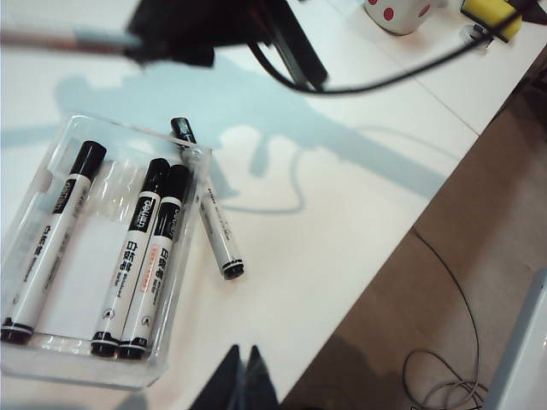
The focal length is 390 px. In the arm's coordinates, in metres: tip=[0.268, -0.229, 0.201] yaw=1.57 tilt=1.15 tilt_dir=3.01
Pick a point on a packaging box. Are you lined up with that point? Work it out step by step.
Packaging box: at (51, 363)
Going straight down, the gripper lands: below the image
Error right in the image ≈ -0.073 m
Error up in the image ≈ 0.025 m
Image right, in the arm's axes = (cos(yaw), sin(yaw)) = (cos(1.57), sin(1.57)) = (0.001, 1.000)
Image up, in the arm's axes = (-sin(yaw), cos(yaw)) = (-1.000, 0.001)
Move = error right × image right + error up × image up = -0.073 × (0.001, 1.000) + 0.025 × (-1.000, 0.001) = (-0.025, -0.073) m
New position = tip + move = (0.268, -0.229) + (-0.025, -0.073) = (0.243, -0.302) m
Distance to move = √((-0.025)² + (-0.073)²) = 0.077 m
Lined up (within 0.02 m)? 0.077 ≥ 0.02, so no
